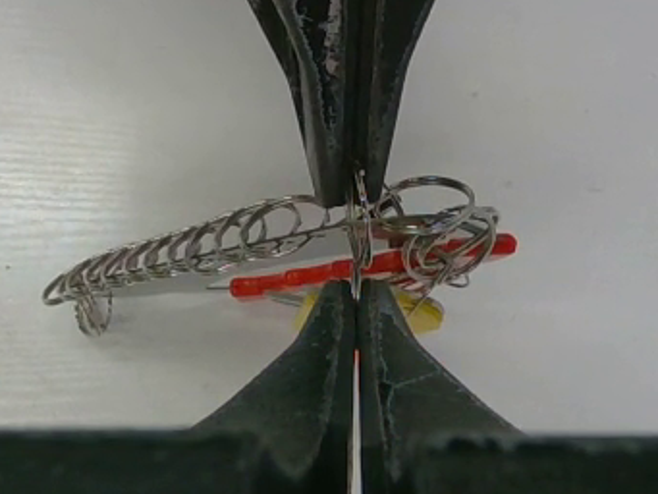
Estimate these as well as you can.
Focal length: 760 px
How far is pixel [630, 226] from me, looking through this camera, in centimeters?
Roughly 34.0 cm.
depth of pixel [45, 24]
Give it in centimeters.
The depth is 29.3 cm.
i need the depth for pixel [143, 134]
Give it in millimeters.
Pixel [143, 134] sits about 294 mm away.
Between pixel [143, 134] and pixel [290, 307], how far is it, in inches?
Somewhere around 3.5 in.
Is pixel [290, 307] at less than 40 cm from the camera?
yes
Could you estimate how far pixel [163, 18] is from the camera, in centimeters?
The depth is 30.4 cm.
